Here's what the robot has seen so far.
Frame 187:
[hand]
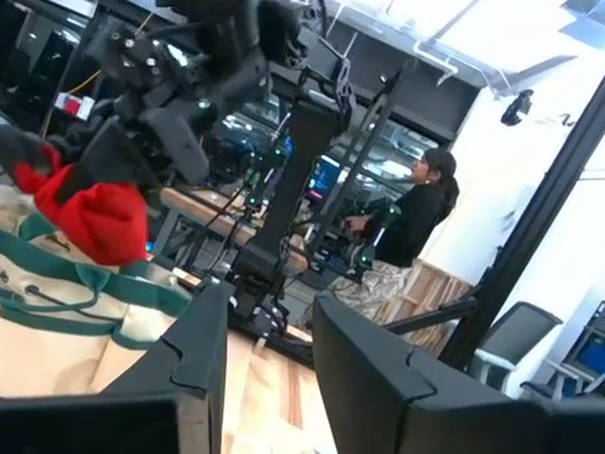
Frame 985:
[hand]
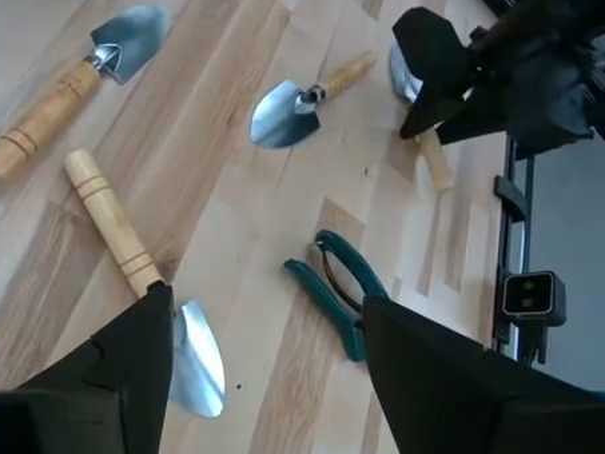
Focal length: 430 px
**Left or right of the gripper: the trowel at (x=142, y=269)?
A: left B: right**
A: left

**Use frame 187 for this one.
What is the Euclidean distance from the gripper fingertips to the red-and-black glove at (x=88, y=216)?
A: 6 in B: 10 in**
B: 10 in

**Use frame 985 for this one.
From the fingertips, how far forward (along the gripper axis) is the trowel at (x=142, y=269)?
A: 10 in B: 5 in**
B: 5 in

